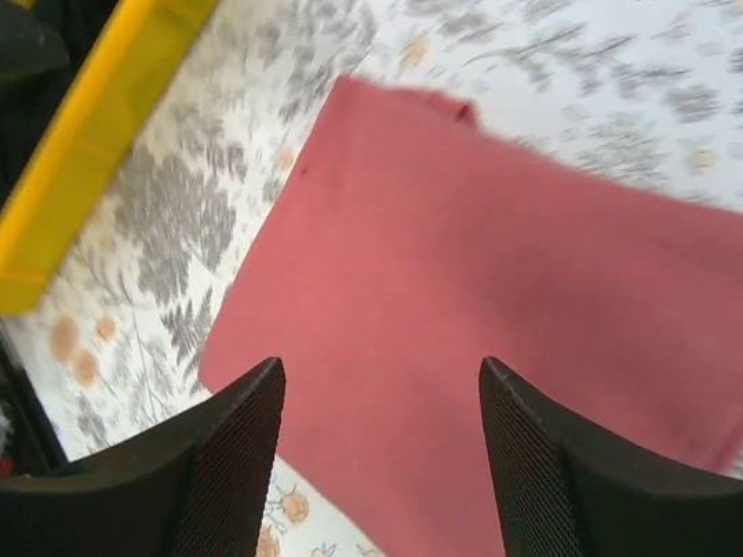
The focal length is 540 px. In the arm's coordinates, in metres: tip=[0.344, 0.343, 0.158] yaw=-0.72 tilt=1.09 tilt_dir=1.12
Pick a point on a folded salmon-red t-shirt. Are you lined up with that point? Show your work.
Folded salmon-red t-shirt: pixel (523, 292)
Where the gripper would land if lowered vertically: (510, 375)
Offset right in the picture: about 0.013 m
Offset up in the picture: about 0.038 m
Picture right, in the arm's axes = (cos(yaw), sin(yaw)) = (cos(-0.72), sin(-0.72)) = (0.752, -0.659)
Picture up, in the arm's axes = (-sin(yaw), cos(yaw)) = (0.659, 0.752)
Move = offset right * picture right + offset up * picture up = 0.013 * (0.752, -0.659) + 0.038 * (0.659, 0.752) = (0.035, 0.020) m
New position = tip + move = (0.344, 0.343) + (0.035, 0.020) = (0.379, 0.363) m
Length of the move = sqrt(0.035^2 + 0.020^2) = 0.040 m
Lined up (within 0.02 m)? 0.040 >= 0.02, so no
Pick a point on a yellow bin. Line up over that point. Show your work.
Yellow bin: pixel (95, 113)
Where the gripper would land if lowered vertically: (510, 375)
Offset right in the picture: about -0.283 m
Offset up in the picture: about 0.188 m
Picture right, in the arm's axes = (cos(yaw), sin(yaw)) = (cos(-0.72), sin(-0.72)) = (0.752, -0.659)
Picture up, in the arm's axes = (-sin(yaw), cos(yaw)) = (0.659, 0.752)
Move = offset right * picture right + offset up * picture up = -0.283 * (0.752, -0.659) + 0.188 * (0.659, 0.752) = (-0.089, 0.328) m
New position = tip + move = (0.344, 0.343) + (-0.089, 0.328) = (0.255, 0.671) m
Length of the move = sqrt((-0.089)^2 + 0.328^2) = 0.340 m
Lined up before the move (within 0.02 m)? 0.340 >= 0.02, so no
